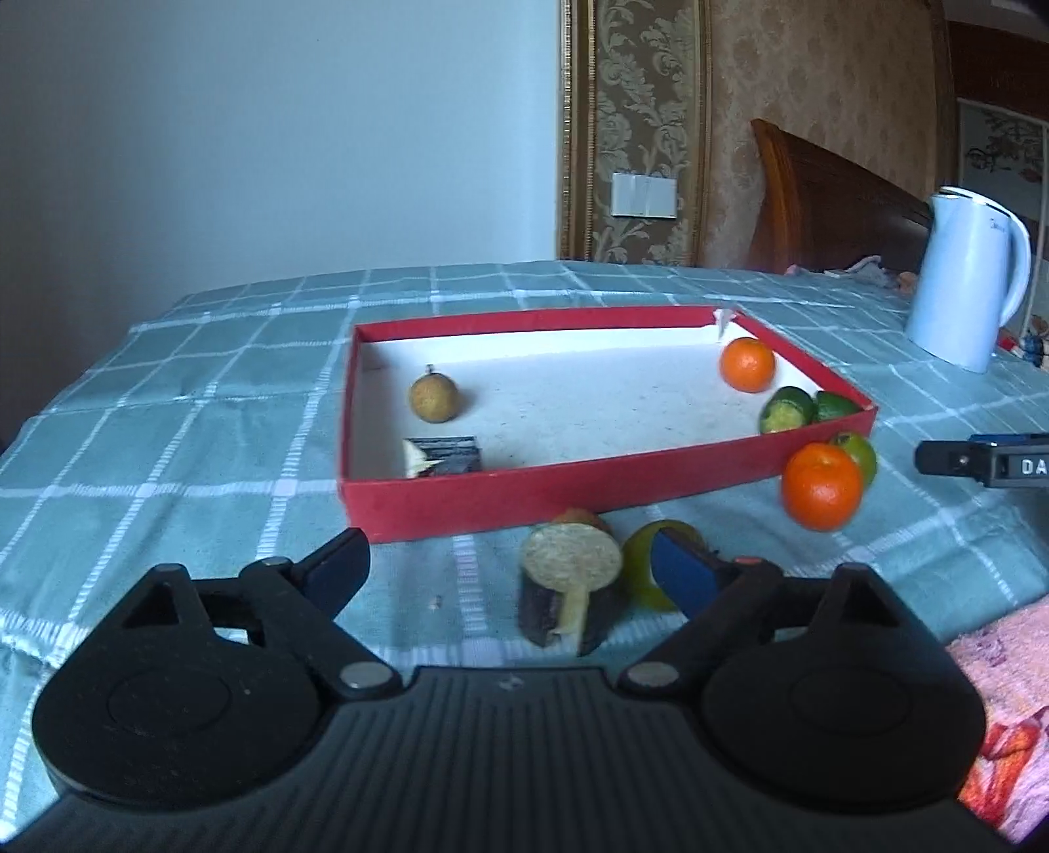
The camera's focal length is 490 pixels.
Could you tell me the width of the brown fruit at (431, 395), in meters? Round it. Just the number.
0.03

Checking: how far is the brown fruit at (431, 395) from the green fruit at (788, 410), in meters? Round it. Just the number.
0.21

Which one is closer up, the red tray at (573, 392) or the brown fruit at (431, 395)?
brown fruit

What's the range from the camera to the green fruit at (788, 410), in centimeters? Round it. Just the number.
26

